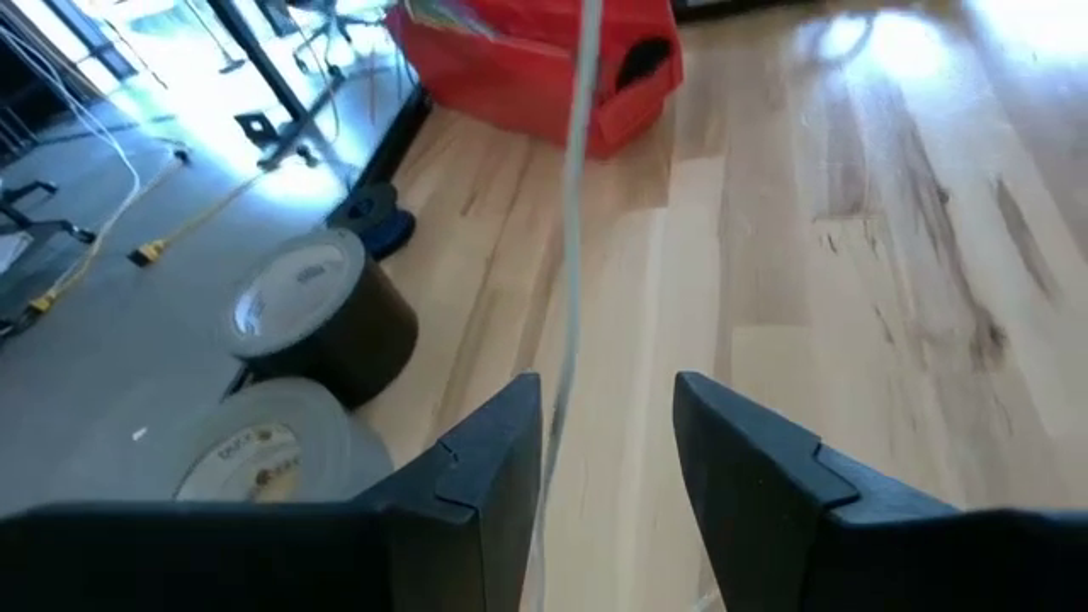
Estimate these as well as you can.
[request] If this photo were cropped to just its left half, would most of the grey tape roll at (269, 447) survive the crop? Format: JSON
[reply] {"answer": "yes"}
[request] Where should a highlight box go to cover the grey tape roll, right or left? Format: JSON
[reply] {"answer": "left"}
